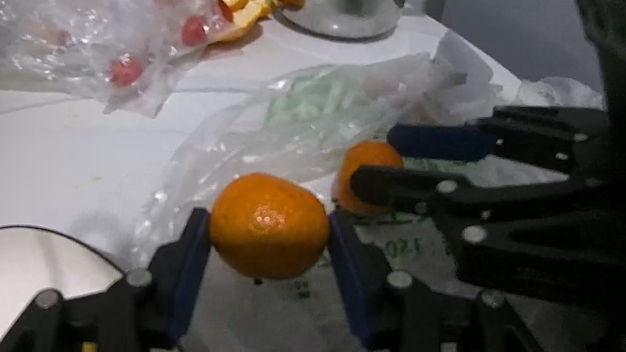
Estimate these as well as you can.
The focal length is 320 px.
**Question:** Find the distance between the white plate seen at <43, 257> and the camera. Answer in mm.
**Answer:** Estimated at 115mm.

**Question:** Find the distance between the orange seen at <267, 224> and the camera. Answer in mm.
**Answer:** Estimated at 101mm.

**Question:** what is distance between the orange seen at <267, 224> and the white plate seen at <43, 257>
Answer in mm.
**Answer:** Estimated: 109mm.

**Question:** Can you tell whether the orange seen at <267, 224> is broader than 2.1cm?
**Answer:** Yep

